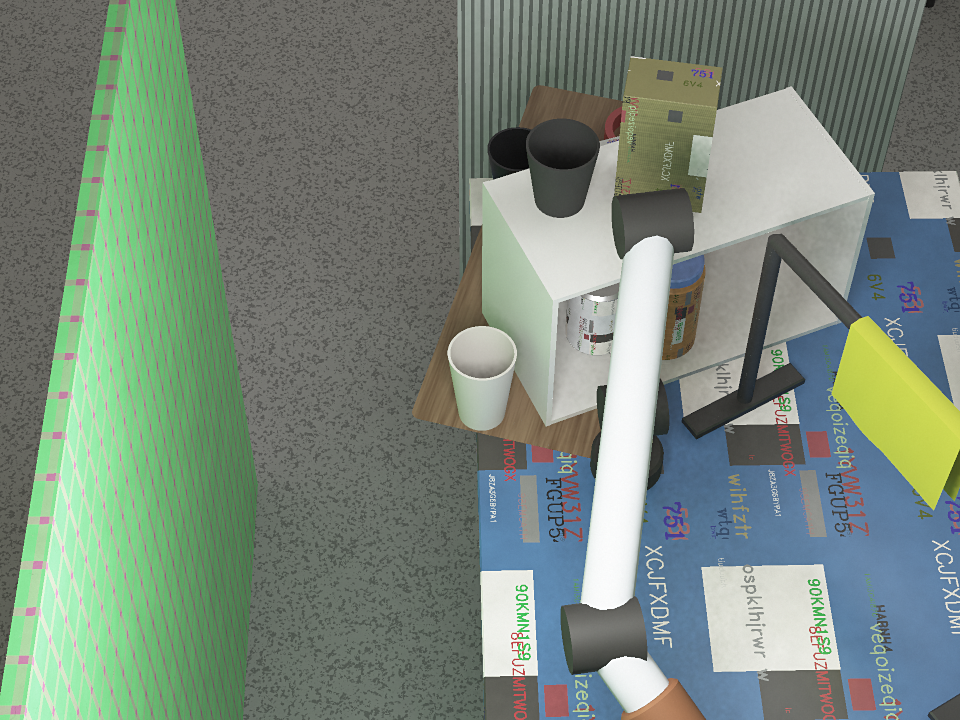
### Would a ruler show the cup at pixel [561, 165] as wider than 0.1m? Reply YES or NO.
NO.

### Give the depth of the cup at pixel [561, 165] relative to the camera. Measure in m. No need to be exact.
2.0

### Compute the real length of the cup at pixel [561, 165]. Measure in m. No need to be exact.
0.1

